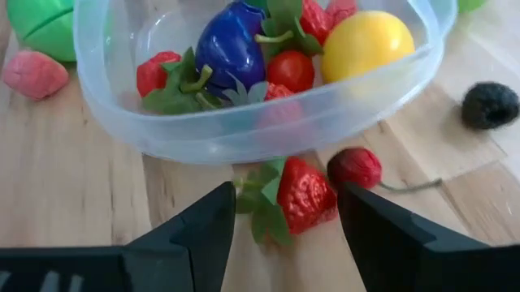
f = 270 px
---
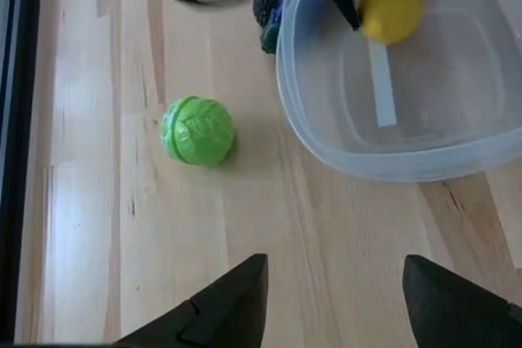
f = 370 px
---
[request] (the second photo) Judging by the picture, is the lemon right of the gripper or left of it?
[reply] right
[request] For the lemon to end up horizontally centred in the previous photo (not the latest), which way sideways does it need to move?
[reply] left
